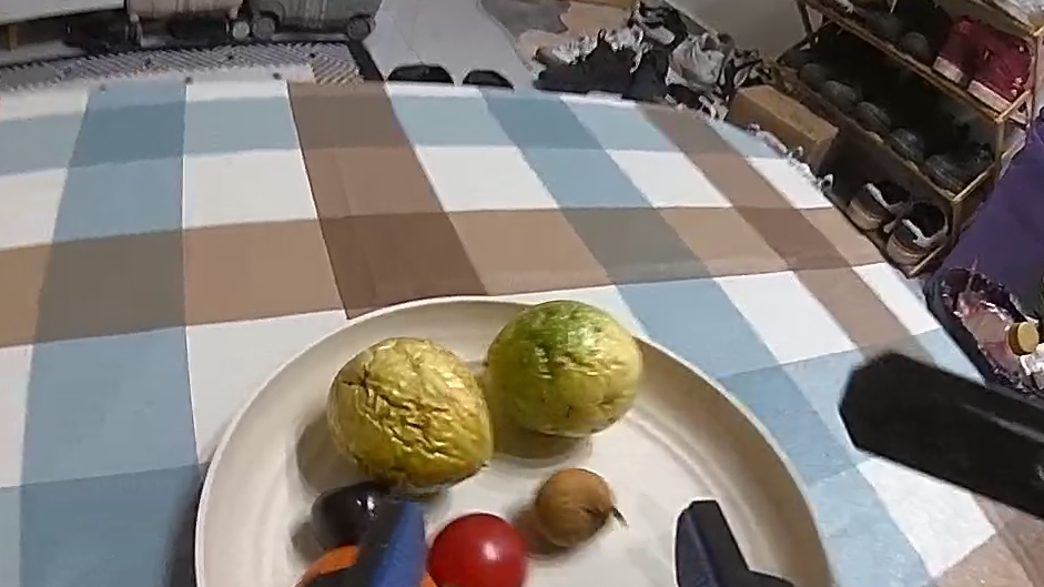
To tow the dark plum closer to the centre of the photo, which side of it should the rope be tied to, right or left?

right

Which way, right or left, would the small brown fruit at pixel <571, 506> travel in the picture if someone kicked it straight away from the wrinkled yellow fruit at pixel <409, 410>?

right

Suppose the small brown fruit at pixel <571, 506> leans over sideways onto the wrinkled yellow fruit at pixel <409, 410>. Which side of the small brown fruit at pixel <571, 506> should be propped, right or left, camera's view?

left

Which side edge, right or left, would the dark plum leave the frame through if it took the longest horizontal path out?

right

